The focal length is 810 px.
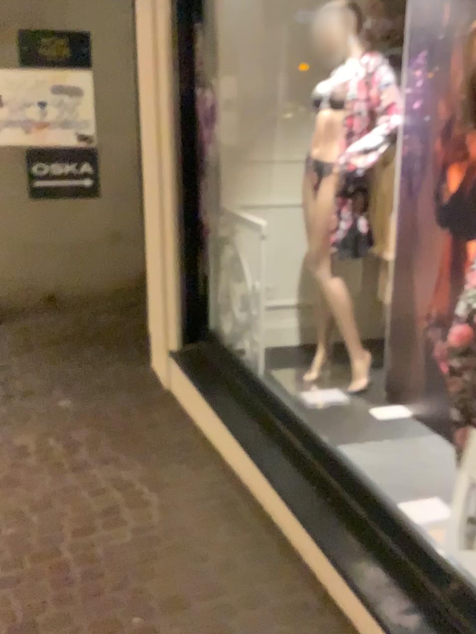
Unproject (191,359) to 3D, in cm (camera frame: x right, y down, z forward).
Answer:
(-25, 23, 443)

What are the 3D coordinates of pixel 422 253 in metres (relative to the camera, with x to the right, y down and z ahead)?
(0.78, -0.27, 3.41)

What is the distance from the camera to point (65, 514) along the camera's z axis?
311 centimetres

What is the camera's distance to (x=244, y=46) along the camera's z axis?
413 cm

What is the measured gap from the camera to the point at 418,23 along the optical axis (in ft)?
10.8

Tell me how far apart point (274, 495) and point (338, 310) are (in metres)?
1.19

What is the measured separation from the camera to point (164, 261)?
15.1 feet

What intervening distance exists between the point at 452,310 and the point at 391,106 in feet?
4.59

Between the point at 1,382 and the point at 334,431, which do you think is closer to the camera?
the point at 334,431

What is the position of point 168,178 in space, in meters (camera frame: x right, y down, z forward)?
(-0.38, -0.75, 4.46)

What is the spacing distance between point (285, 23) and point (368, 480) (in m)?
2.48

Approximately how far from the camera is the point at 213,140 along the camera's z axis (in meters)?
4.22

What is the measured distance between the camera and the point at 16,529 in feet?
9.92

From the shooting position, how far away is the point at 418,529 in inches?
90.6

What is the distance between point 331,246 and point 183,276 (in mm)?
1052

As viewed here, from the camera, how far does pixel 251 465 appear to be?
10.7 feet

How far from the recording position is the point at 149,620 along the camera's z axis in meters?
2.37

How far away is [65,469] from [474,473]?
74.7 inches

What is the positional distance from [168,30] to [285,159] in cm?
89
